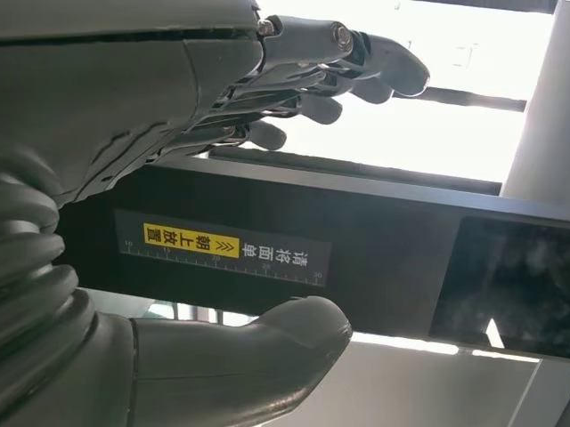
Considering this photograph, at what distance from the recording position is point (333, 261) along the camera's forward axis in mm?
320

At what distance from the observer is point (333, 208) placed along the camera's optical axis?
30.2 cm

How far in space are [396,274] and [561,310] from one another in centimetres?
13.9

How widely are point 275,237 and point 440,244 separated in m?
0.134

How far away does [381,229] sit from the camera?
0.984 ft

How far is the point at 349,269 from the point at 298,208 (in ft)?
0.222

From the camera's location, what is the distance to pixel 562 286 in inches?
11.31

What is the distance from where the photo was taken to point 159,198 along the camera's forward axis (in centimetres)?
33.0

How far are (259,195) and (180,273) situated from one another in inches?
4.39

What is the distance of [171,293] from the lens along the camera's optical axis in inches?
14.49

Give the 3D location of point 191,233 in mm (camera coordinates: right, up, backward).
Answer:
(-79, -17, -337)

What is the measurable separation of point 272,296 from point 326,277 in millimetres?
55

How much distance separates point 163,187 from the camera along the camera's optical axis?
1.068ft

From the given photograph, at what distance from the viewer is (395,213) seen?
293 mm

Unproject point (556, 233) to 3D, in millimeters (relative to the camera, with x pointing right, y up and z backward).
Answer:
(207, -15, -273)

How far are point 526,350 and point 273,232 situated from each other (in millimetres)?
243

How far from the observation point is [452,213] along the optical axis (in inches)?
11.17

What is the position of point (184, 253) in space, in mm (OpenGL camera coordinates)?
(-87, -36, -347)
